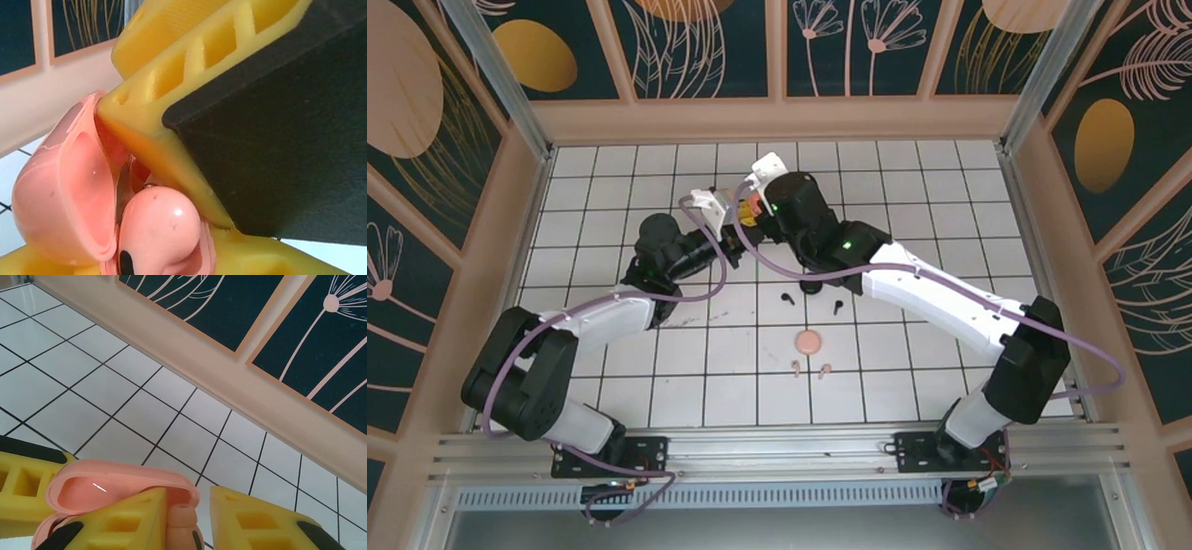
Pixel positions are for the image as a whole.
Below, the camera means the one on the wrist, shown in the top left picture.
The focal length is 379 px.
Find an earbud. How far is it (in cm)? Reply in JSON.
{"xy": [155, 228], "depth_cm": 7.2}
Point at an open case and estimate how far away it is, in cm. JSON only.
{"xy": [64, 194], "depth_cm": 6.7}
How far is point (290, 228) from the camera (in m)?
0.07
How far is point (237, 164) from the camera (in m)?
0.06
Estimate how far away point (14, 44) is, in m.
0.58
